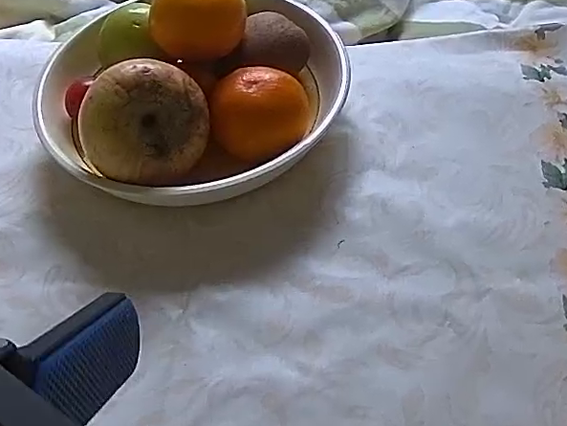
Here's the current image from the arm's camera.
Which half of the photo could be discarded by mistake without losing the large yellowish apple seen at column 144, row 121, left or right? right
If this photo were printed on thin paper and viewed from the printed side, on which side would the orange seen at column 197, row 15 be: right or left? left
Which side of the large yellowish apple seen at column 144, row 121, right or left, should a spoon go if it must sit between the large yellowish apple seen at column 144, row 121 and the kiwi in the picture? right
If the mandarin seen at column 259, row 111 tows the green apple seen at column 123, row 33 behind it, which way is the pair heading in the image, left or right? right
